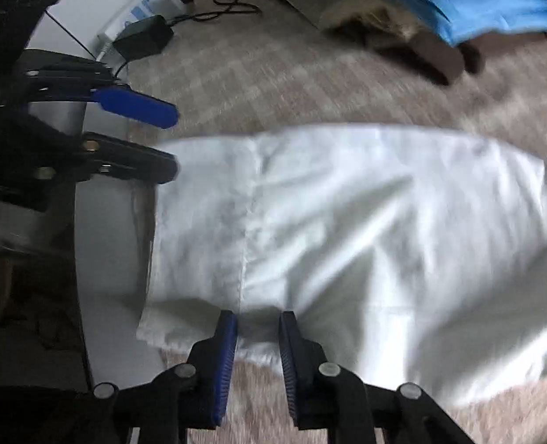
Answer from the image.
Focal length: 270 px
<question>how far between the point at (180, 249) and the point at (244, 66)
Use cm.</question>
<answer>15.1 cm</answer>
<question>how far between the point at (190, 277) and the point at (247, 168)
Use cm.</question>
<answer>6.8 cm</answer>
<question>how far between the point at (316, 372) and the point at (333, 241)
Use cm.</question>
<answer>6.6 cm</answer>
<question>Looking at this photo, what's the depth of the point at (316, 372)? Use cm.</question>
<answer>7.6 cm</answer>
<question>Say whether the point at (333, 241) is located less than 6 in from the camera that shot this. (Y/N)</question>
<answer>Y</answer>
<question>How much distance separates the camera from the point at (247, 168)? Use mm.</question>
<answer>152 mm</answer>
